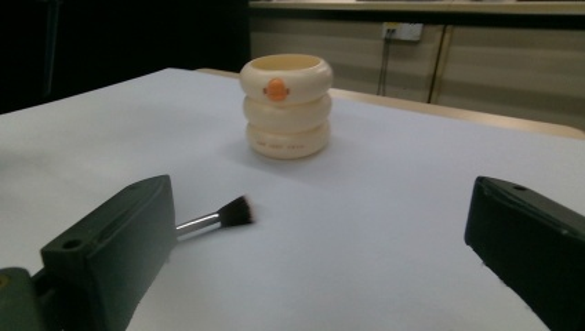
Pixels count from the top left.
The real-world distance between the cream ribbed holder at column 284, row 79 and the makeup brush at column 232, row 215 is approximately 140 mm.
